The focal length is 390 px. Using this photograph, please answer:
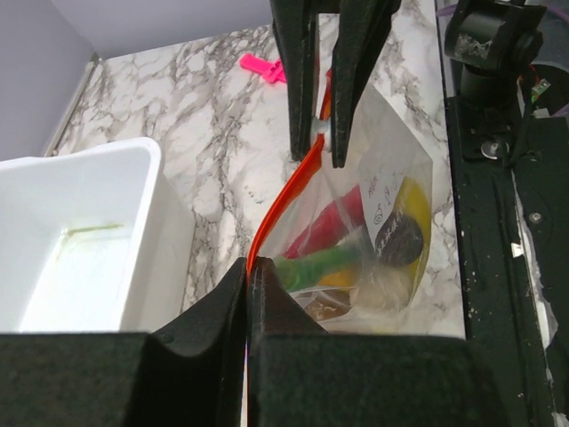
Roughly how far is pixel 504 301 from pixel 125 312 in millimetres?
371

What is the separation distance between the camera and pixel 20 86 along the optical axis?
2.361 ft

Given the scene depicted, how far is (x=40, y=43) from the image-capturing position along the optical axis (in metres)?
0.764

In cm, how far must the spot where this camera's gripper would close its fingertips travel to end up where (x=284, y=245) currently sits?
1.7

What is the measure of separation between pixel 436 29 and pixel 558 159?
285 mm

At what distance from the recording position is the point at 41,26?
2.521ft

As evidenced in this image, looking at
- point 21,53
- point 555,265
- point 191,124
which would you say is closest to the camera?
point 555,265

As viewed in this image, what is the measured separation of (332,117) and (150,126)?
1.978 feet

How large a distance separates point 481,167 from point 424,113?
113 mm

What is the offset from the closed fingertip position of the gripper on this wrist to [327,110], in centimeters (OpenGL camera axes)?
(3.1, 6.4, -1.6)

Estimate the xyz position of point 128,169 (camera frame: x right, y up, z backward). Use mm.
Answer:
(-200, 56, -486)

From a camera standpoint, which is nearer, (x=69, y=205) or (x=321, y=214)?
(x=321, y=214)

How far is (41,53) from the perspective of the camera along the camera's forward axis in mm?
766

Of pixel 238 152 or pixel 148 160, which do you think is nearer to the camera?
pixel 148 160

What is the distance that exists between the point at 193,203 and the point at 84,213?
17.5cm

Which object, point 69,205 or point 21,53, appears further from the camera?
point 21,53

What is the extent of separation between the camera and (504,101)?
1.601 feet

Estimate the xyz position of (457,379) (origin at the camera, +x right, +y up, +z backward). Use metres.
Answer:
(0.014, -0.014, -0.031)

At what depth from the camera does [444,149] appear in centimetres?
49.9

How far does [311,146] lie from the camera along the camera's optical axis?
17.1 centimetres

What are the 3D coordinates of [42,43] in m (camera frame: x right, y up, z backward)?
(-0.498, 0.350, -0.770)

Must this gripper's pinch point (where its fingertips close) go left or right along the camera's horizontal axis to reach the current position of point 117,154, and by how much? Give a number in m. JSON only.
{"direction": "left", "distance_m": 0.192}

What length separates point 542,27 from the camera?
1.799 feet

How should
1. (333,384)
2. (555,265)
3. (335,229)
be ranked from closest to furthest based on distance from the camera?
(333,384), (335,229), (555,265)

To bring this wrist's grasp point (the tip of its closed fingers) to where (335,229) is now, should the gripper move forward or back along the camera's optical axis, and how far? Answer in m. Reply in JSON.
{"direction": "forward", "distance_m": 0.039}

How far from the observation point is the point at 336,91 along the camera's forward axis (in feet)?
0.504

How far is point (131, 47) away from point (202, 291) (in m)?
0.667
